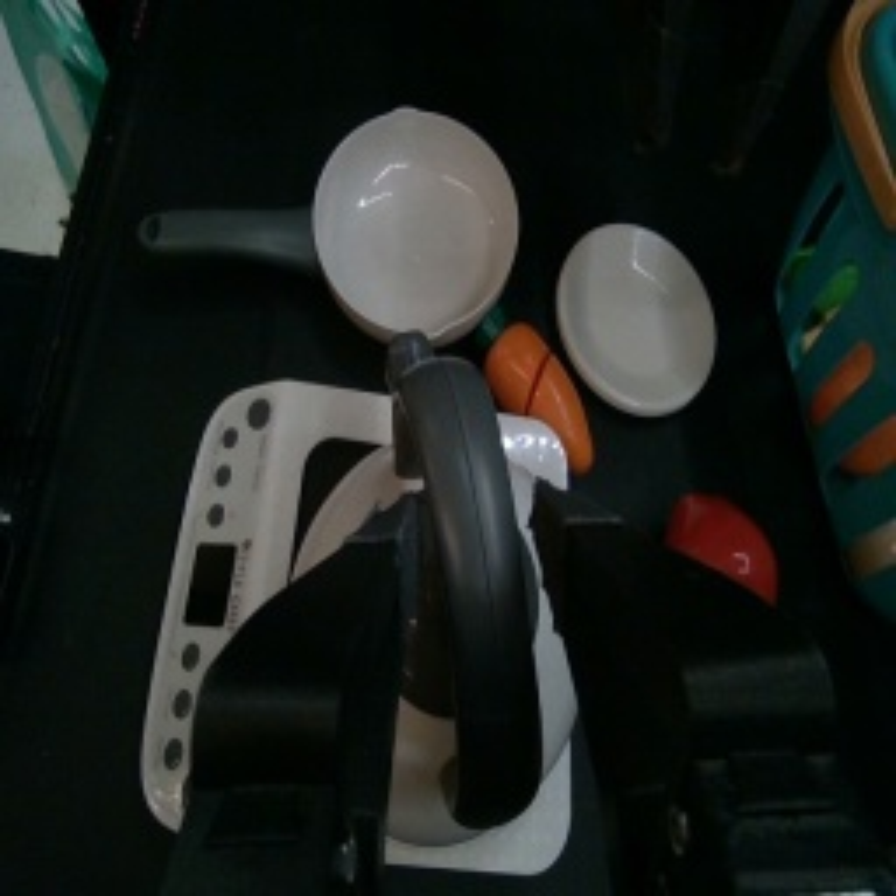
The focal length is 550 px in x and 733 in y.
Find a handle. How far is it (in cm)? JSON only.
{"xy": [285, 239], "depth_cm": 29.9}
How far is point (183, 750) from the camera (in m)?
0.220
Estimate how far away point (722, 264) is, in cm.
35.1
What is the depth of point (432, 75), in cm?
37.9
